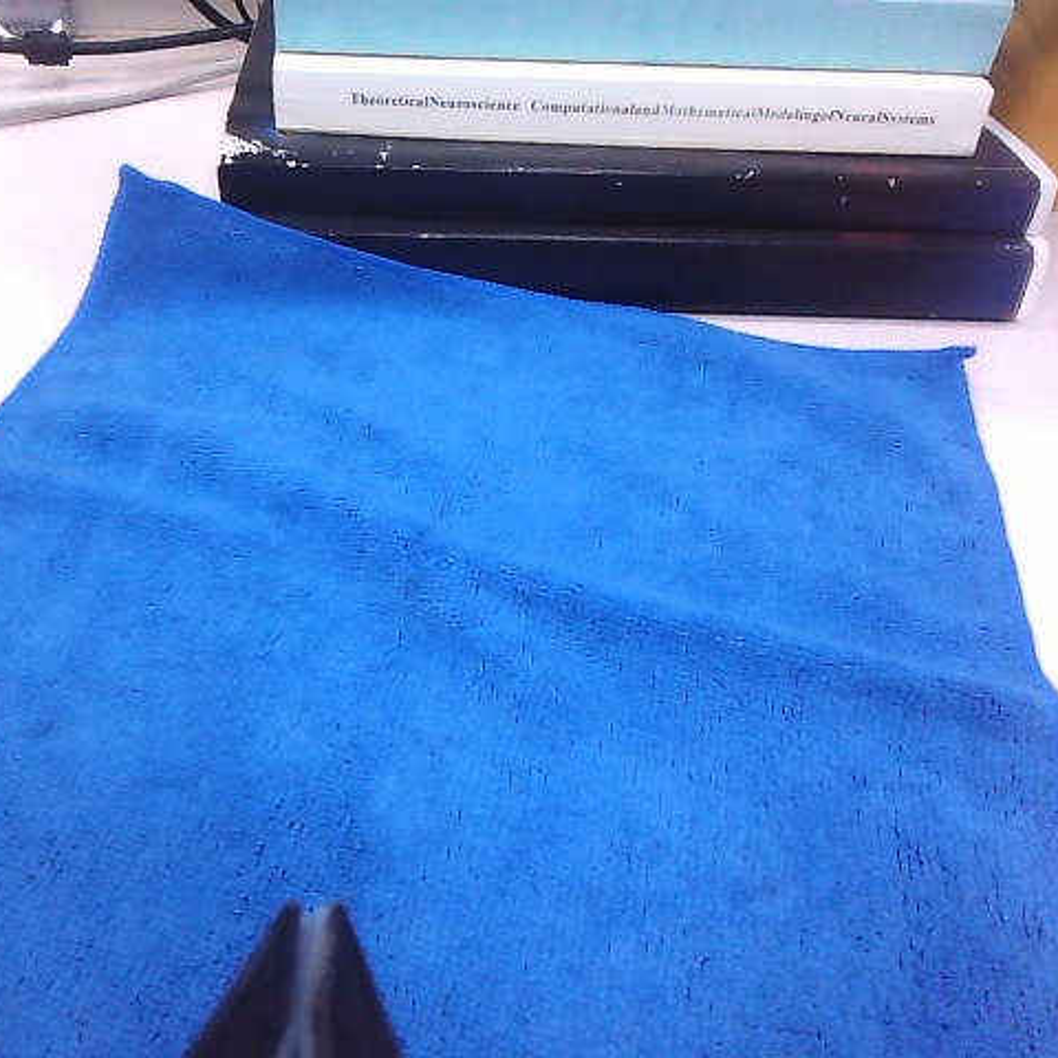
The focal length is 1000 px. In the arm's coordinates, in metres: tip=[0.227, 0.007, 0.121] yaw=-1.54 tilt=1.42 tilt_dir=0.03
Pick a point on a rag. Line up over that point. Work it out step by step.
Rag: pixel (439, 664)
Where the gripper would land: below the image
Gap right in the image ≈ 0.017 m
Gap up in the image ≈ 0.121 m
Image right, in the arm's axes = (cos(yaw), sin(yaw)) = (cos(-1.54), sin(-1.54)) = (0.031, -1.000)
Image up, in the arm's axes = (-sin(yaw), cos(yaw)) = (1.000, 0.031)
Move = gap right × image right + gap up × image up = 0.017 × (0.031, -1.000) + 0.121 × (1.000, 0.031) = (0.122, -0.013) m
New position = tip + move = (0.227, 0.007) + (0.122, -0.013) = (0.349, -0.006) m
Distance to move = √(0.122² + (-0.013)²) = 0.123 m
Already lined up (within 0.02 m)? 0.123 ≥ 0.02, so no
